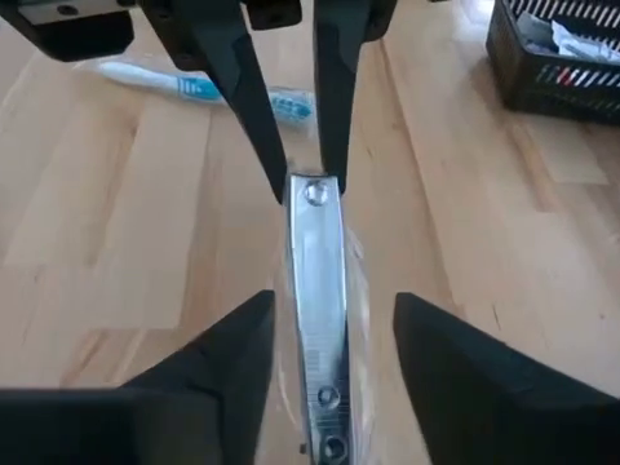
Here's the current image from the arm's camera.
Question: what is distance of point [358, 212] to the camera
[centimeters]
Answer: 24.8 cm

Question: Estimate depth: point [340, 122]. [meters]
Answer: 0.129 m

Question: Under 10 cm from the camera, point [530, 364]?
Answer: yes

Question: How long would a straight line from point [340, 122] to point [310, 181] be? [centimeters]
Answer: 2.2 cm

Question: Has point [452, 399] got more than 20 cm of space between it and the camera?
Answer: no

